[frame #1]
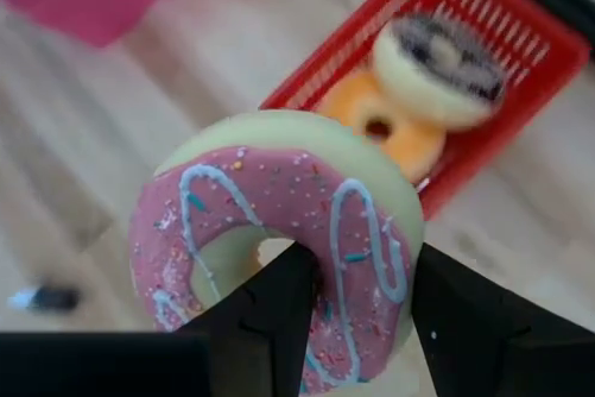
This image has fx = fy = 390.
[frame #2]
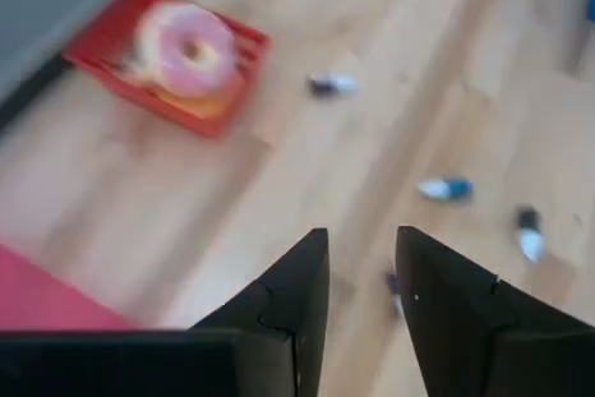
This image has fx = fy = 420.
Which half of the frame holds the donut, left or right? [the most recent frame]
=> left
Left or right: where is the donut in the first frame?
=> right
